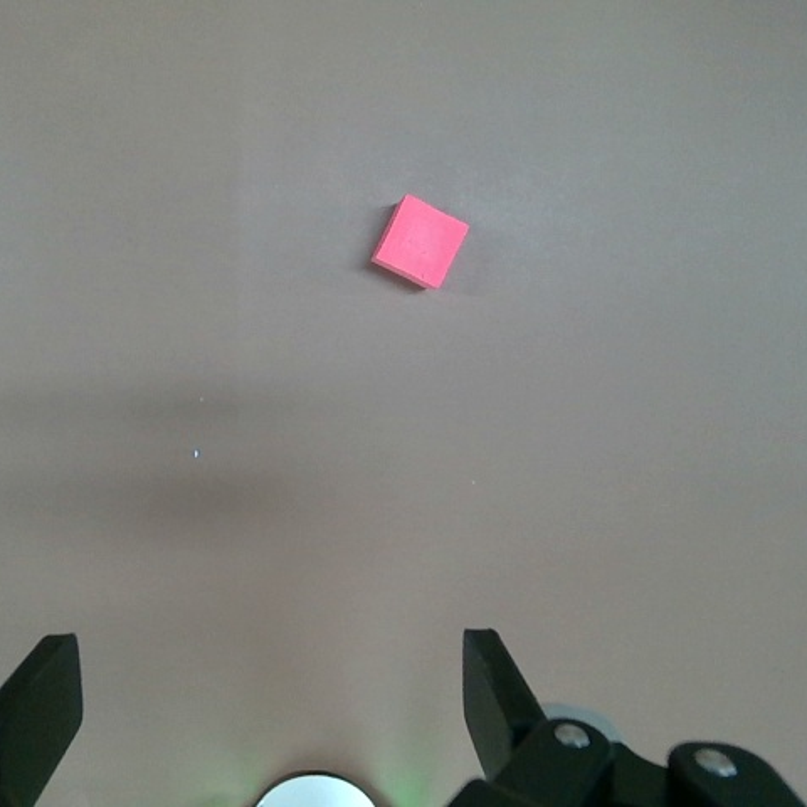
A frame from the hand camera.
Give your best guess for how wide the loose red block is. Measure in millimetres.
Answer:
63
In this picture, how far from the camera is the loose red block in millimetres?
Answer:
554
